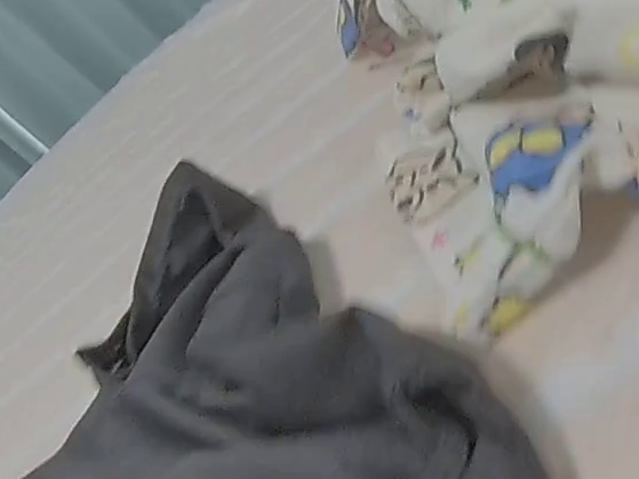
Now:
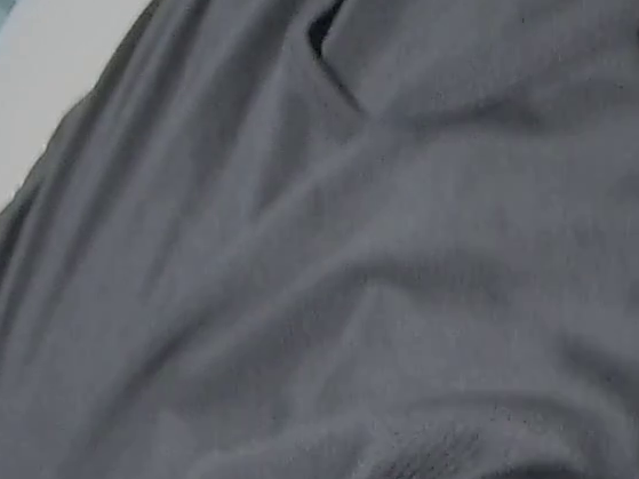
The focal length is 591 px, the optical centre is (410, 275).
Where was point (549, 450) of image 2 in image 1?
out of view
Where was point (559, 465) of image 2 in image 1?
out of view
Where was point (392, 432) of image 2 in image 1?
out of view
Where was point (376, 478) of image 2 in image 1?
out of view
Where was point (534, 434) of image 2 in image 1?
out of view
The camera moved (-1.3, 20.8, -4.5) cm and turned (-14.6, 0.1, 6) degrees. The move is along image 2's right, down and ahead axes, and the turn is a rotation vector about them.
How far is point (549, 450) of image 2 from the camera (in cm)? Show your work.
In image 1: out of view, so can't triangulate
Depth by eye ≈ 10.1 cm
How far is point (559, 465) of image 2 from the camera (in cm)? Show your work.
In image 1: out of view, so can't triangulate
Depth by eye ≈ 10.0 cm
